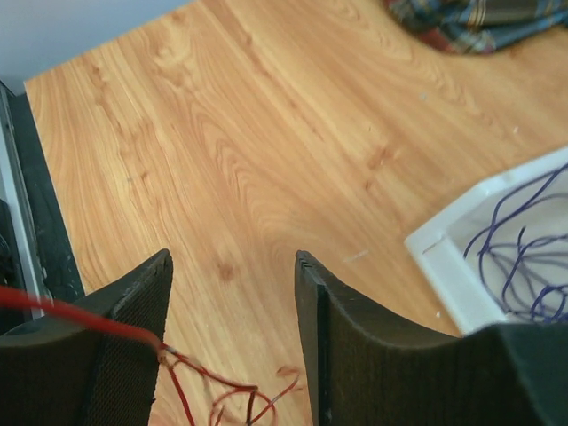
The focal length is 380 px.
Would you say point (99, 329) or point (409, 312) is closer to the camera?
point (99, 329)

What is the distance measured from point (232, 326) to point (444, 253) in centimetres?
16.0

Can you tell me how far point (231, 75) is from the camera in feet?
1.340

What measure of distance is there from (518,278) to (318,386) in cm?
24.3

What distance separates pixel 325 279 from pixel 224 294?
205mm

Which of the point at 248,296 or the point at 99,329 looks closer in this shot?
the point at 99,329

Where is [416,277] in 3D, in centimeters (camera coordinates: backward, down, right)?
(-29.9, 4.9, 10.0)

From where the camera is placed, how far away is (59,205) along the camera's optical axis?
0.353 metres

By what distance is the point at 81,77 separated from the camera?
0.429 metres

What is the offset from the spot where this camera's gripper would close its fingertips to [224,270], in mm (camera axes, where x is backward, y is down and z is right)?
(-164, 28, -30)

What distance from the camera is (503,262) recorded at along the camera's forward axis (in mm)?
295

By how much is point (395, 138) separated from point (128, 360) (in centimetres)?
31.6

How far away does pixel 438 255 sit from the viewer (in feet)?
0.866

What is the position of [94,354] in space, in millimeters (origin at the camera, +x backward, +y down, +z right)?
(-72, 28, -38)

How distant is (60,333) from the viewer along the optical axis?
0.066 metres

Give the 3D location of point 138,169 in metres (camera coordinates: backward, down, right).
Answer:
(-0.363, -0.042, -0.144)

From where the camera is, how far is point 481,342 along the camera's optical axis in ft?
0.132

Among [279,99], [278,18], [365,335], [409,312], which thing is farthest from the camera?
[278,18]

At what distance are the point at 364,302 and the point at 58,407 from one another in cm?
6.8

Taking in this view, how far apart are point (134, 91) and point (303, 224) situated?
9.80 inches

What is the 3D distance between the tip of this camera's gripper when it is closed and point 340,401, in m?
0.077

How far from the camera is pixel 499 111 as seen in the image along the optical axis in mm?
361

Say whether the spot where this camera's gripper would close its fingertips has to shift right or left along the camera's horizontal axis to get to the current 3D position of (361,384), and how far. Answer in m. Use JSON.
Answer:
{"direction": "right", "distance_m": 0.033}

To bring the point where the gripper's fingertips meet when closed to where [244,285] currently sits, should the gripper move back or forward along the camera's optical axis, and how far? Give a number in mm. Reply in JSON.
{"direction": "forward", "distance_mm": 157}

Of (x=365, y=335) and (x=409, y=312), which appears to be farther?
(x=409, y=312)

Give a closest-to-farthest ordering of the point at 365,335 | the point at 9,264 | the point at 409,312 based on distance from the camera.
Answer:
1. the point at 365,335
2. the point at 409,312
3. the point at 9,264

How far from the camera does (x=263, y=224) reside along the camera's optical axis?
32.7 centimetres
